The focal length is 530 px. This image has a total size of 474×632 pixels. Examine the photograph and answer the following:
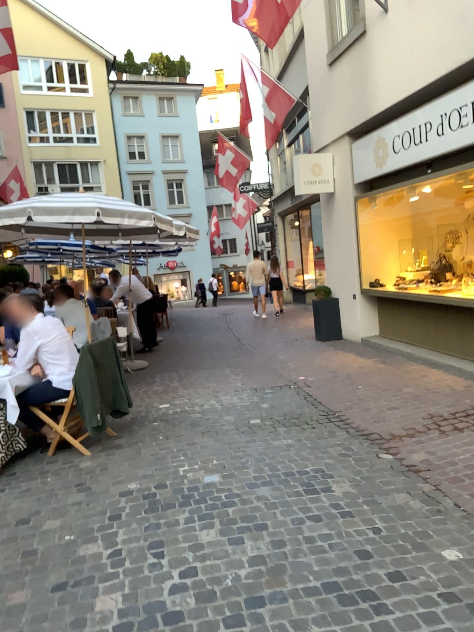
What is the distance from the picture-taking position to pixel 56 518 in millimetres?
3158

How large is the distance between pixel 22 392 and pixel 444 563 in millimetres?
3232

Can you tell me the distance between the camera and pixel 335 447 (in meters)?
4.00

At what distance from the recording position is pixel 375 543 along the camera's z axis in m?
2.62

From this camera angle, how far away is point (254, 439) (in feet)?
13.9

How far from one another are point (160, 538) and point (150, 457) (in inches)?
49.7

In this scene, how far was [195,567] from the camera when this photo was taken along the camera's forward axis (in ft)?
8.20

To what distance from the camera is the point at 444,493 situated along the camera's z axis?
317 centimetres

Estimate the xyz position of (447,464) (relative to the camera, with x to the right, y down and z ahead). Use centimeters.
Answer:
(142, 104, 355)

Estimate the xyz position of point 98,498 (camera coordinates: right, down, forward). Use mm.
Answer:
(-873, 1208, 3361)

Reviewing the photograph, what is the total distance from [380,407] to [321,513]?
2.04 m

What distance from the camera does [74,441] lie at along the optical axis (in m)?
4.12

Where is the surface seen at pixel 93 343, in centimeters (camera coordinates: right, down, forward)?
(-118, 28, 438)

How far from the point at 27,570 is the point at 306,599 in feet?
4.57

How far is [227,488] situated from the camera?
3.32 metres

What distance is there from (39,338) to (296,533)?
265 centimetres

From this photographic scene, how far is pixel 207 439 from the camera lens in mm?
4309
